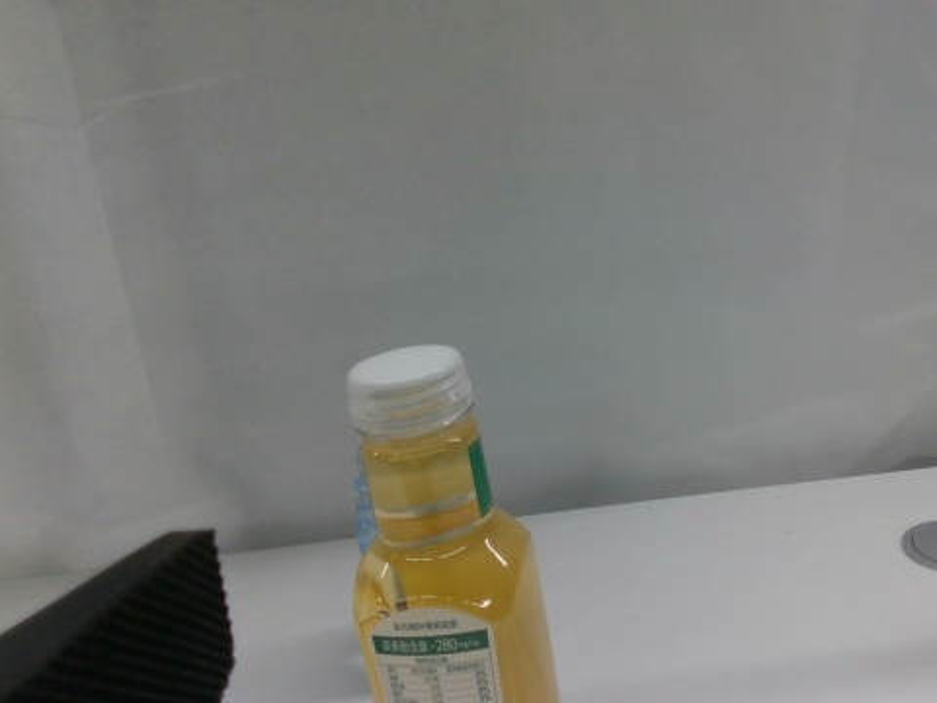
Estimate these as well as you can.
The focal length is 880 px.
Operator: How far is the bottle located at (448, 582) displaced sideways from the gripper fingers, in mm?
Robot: 43 left
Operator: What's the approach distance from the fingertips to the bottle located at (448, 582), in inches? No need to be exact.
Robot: 6
